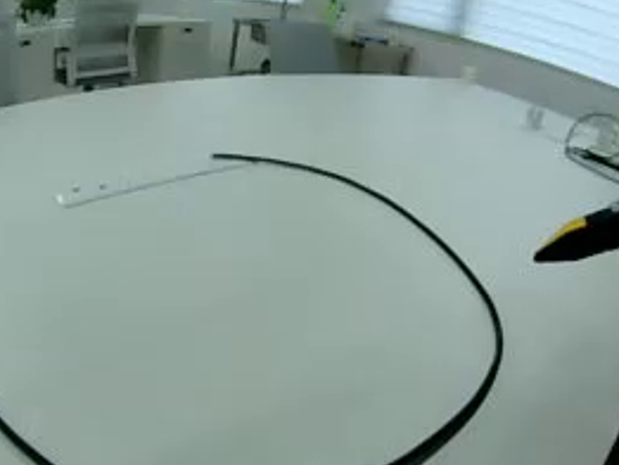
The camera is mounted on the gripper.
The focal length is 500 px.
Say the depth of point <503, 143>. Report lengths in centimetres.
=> Approximately 113.2 centimetres.
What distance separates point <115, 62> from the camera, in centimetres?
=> 335.3 centimetres.
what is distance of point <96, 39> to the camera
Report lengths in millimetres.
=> 3184 millimetres.
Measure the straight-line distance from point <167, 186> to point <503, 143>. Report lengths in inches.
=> Roughly 32.8 inches in a straight line.
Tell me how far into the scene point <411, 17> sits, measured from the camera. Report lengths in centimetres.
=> Maybe 292.3 centimetres.
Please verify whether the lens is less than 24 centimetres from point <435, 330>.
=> no
